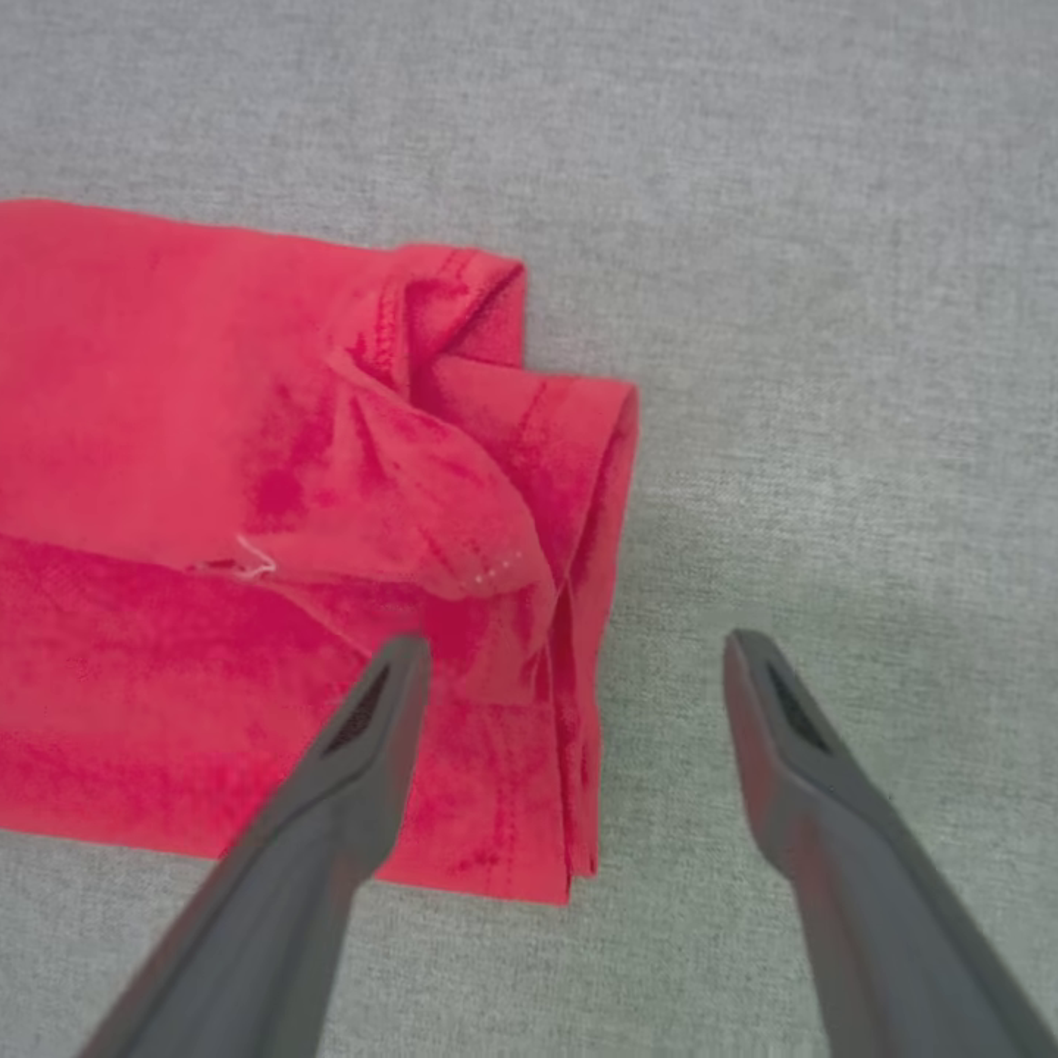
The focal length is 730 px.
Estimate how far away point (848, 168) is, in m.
0.182
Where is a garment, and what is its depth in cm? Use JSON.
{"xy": [203, 460], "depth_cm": 15.0}
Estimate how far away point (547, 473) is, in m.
0.147
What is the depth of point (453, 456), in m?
0.131
